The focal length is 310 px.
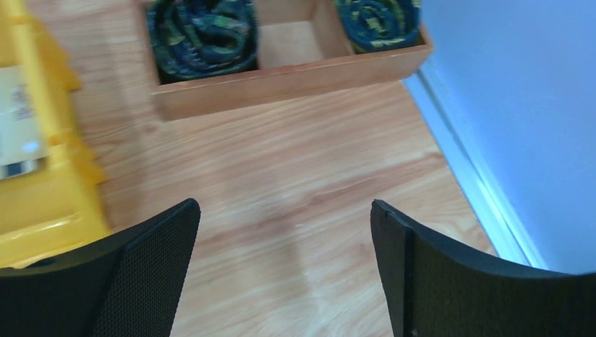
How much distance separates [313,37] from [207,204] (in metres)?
0.205

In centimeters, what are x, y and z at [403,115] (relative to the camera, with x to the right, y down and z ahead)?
(11.2, -5.6, 32.8)

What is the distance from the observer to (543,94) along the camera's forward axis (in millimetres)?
302

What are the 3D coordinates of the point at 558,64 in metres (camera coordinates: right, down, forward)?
(0.239, -0.096, 0.282)

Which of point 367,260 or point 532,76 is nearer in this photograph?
point 367,260

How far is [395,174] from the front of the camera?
0.304 m

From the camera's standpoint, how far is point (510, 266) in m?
0.074

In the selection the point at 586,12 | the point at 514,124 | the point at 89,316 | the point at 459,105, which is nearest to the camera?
the point at 89,316

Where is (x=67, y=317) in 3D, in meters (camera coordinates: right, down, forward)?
(-0.049, 0.031, 0.065)

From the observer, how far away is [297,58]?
1.043ft

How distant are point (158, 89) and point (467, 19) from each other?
0.333 meters

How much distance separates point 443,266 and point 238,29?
8.69 inches

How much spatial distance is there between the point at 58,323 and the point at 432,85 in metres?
0.395

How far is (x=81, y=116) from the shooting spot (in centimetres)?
26.1

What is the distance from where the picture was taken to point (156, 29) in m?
0.238

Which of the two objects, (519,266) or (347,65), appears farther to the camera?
(347,65)

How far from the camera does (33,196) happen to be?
0.232m

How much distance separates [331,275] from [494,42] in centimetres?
29.5

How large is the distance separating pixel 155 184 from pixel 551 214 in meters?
0.401

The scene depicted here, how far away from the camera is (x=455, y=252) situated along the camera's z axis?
8.5 cm

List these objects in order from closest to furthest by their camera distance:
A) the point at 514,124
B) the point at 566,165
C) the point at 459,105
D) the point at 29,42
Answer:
1. the point at 29,42
2. the point at 566,165
3. the point at 514,124
4. the point at 459,105

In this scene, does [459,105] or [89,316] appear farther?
[459,105]

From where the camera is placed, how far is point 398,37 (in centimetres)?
28.3
